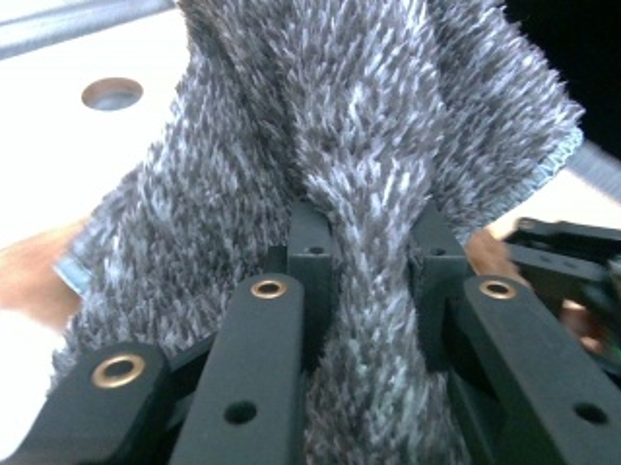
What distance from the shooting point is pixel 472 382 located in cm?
7.1

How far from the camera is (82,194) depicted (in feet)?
0.953

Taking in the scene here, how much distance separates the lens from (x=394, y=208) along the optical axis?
8.8 centimetres

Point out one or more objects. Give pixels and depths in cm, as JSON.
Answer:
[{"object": "grey cloth", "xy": [358, 146], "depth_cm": 9.1}]

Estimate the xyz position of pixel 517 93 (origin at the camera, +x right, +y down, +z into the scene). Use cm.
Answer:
(5.5, -3.7, 10.9)

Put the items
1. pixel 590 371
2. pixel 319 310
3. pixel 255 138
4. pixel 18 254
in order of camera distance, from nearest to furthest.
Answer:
pixel 590 371, pixel 319 310, pixel 255 138, pixel 18 254

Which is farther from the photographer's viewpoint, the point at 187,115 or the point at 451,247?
the point at 187,115

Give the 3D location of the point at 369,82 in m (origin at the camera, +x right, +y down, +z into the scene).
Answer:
(0.013, -0.033, 0.091)

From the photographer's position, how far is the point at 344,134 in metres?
0.091

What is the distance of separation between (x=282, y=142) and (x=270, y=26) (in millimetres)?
26

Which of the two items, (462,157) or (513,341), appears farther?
(462,157)

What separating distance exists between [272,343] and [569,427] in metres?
0.039

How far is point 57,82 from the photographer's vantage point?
352 millimetres

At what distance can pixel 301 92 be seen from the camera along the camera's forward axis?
94mm

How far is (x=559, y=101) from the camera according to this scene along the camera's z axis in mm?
109

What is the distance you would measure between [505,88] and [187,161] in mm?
86

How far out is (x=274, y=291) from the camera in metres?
0.078

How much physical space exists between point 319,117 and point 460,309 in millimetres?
50
